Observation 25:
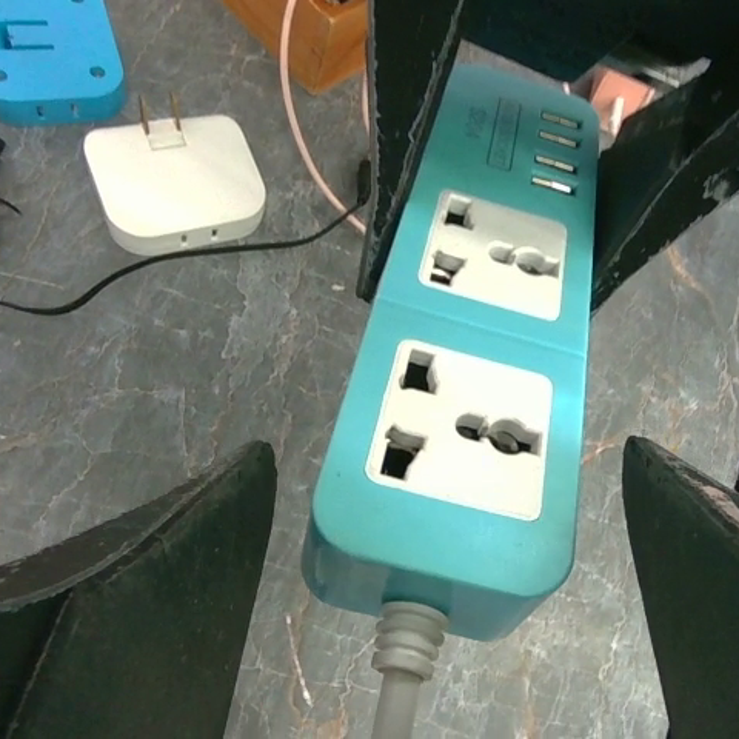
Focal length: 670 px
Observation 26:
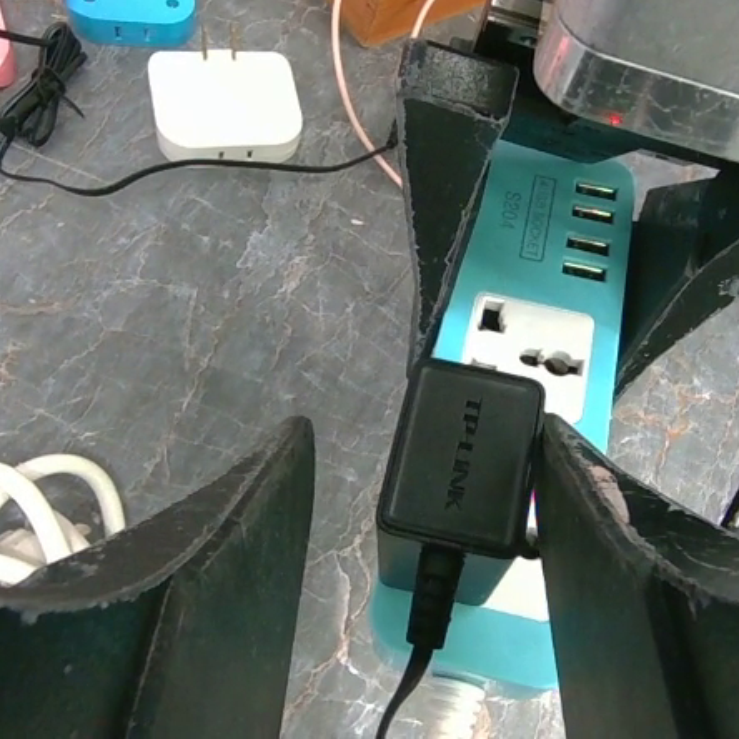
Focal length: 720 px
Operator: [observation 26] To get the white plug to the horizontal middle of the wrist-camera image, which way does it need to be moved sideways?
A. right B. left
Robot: A.
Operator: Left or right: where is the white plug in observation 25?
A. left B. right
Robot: A.
